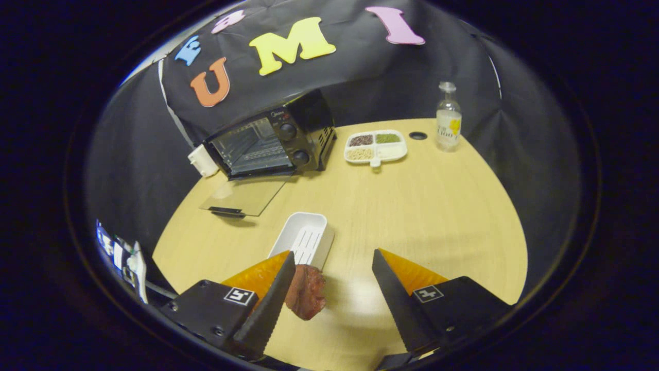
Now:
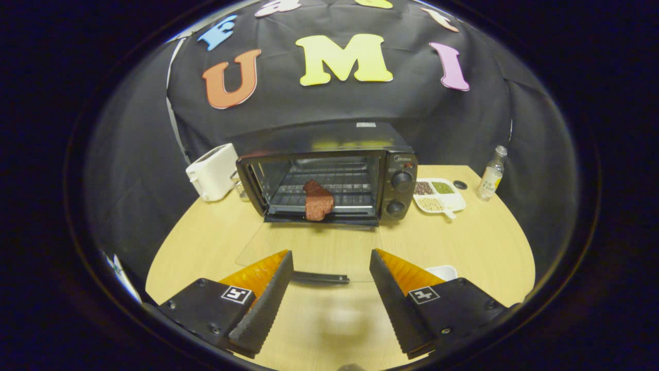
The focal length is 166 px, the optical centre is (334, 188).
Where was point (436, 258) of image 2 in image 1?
[336, 206]
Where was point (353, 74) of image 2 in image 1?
[299, 55]
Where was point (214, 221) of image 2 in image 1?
[207, 190]
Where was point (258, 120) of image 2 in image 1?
[238, 110]
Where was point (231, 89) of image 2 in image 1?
[213, 90]
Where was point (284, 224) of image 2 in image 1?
[242, 182]
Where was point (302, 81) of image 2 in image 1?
[261, 72]
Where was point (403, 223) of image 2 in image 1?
[324, 174]
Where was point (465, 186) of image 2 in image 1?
[425, 137]
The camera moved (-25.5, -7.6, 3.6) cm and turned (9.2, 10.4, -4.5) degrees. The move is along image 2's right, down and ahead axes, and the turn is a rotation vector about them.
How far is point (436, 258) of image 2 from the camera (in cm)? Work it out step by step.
Match in image 1: (336, 206)
Lens distortion: too large to triangulate
Depth by eye ~ 25.0 cm
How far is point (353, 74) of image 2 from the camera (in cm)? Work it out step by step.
Match in image 1: (299, 55)
Lens distortion: too large to triangulate
Depth by eye ~ 47.9 cm
